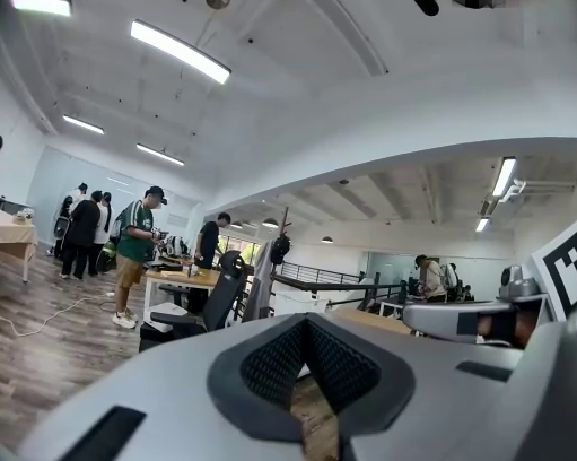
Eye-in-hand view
Is it pixel (435, 224) or pixel (289, 111) that's farther from the camera? Pixel (435, 224).
As seen in the photo, which lies farther from the camera: pixel (331, 81) or pixel (423, 168)? Pixel (423, 168).
How far off is pixel (423, 168) from pixel (289, 111)? 280 centimeters.
